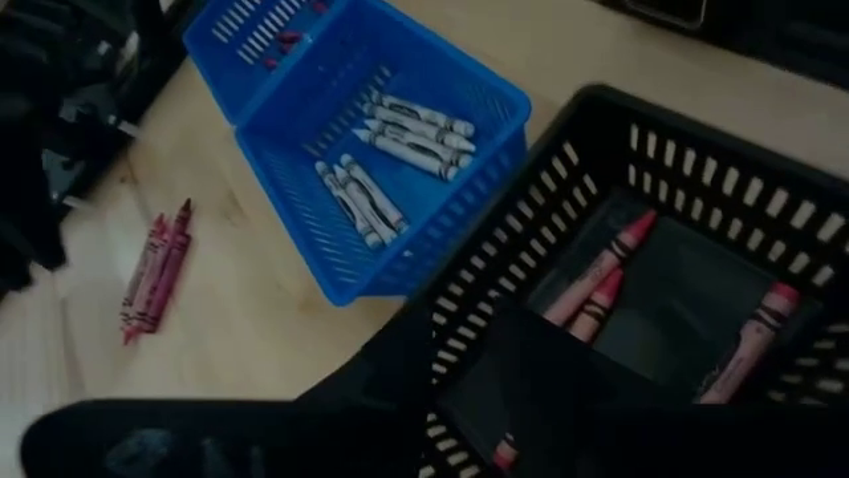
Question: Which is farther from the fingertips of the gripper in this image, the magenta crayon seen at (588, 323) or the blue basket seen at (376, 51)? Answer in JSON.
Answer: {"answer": "blue basket"}

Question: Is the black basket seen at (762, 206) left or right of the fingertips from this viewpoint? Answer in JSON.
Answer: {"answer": "right"}

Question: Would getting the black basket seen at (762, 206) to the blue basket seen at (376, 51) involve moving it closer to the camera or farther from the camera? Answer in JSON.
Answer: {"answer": "farther"}

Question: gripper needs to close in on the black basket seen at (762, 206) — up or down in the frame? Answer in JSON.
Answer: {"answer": "up"}

